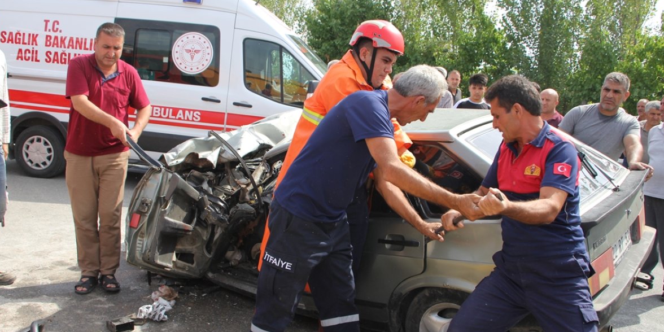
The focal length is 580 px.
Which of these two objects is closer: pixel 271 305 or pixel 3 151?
pixel 271 305

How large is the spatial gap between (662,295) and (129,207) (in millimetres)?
4271

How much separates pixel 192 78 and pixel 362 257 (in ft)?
15.1

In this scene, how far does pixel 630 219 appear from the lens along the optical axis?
355cm

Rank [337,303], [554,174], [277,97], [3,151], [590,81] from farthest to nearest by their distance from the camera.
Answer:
[590,81] → [277,97] → [3,151] → [337,303] → [554,174]

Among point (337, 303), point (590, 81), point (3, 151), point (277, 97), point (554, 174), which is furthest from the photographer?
point (590, 81)

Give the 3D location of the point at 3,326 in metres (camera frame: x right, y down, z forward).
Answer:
(-2.06, 1.00, 3.65)

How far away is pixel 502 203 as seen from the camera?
227 cm

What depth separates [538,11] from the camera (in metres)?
15.6

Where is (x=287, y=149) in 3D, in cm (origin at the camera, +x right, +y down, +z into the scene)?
(-32, -12, 415)

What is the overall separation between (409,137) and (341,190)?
731 millimetres

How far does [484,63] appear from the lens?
1491 cm

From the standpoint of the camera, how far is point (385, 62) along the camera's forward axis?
346 cm

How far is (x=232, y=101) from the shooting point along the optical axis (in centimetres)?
723

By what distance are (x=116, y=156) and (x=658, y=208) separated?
4.39 metres

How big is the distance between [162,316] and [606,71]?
12481 mm

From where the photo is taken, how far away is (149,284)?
4.41m

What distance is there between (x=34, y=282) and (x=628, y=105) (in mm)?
12606

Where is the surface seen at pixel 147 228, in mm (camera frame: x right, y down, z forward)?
(-1192, 403, 3759)

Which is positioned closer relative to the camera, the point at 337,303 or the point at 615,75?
the point at 337,303

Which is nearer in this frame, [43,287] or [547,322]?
[547,322]

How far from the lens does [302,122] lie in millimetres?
3443

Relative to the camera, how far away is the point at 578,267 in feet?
8.26
